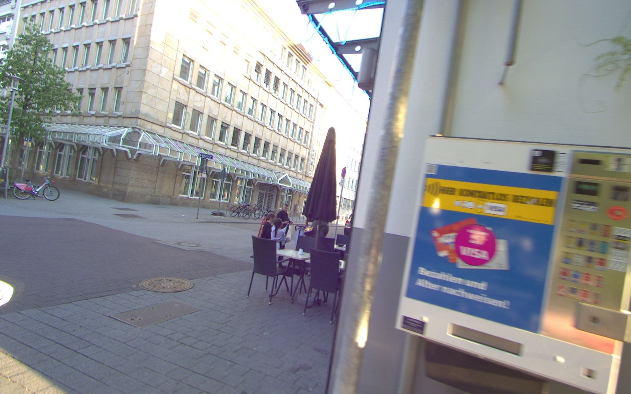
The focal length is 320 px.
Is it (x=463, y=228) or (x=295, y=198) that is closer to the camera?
(x=463, y=228)

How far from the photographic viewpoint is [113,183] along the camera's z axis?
19.8 m

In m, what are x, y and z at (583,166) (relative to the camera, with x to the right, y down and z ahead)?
(1.18, -0.17, 1.44)

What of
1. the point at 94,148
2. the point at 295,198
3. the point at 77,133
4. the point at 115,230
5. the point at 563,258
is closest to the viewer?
the point at 563,258

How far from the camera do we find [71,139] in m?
19.6

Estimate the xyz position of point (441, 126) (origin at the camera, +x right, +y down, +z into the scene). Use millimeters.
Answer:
(828, -508, 2158)

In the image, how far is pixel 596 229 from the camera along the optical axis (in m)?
1.43

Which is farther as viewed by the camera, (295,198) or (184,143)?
(295,198)

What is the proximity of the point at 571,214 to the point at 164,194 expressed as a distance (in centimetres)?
2296

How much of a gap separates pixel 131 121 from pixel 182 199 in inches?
229

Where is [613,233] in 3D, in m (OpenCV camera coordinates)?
(1.29, 0.12, 1.41)

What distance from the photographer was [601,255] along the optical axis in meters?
1.42

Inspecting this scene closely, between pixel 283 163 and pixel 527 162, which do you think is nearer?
pixel 527 162

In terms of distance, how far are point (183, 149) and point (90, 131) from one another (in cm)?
532

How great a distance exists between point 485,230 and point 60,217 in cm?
1358

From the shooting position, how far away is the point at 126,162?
1941cm

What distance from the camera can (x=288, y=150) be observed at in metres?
34.3

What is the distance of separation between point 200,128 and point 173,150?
4271 millimetres

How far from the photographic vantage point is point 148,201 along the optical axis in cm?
2051

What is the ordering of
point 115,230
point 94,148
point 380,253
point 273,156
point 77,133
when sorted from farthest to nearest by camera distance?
point 273,156 > point 94,148 > point 77,133 > point 380,253 > point 115,230

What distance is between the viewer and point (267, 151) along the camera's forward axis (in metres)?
31.3

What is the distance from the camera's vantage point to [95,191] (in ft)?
66.8

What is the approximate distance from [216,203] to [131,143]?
26.2ft
